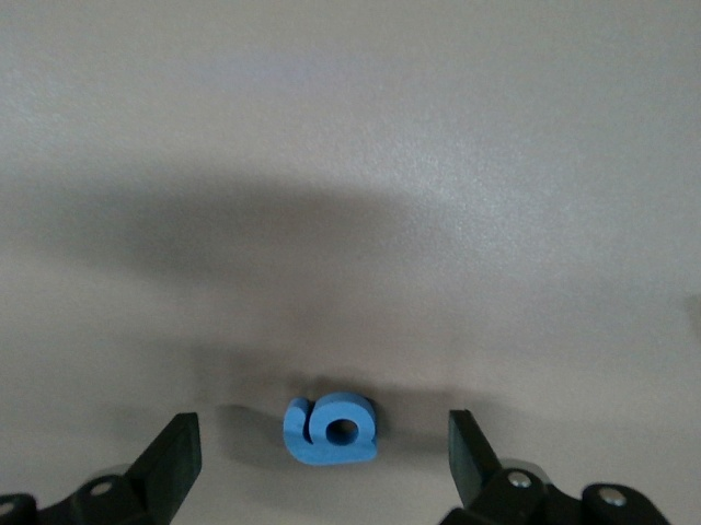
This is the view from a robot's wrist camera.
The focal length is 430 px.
> How distant is the small blue letter seen at (330, 429) from the gripper fingertips in inches? Number only.
0.3
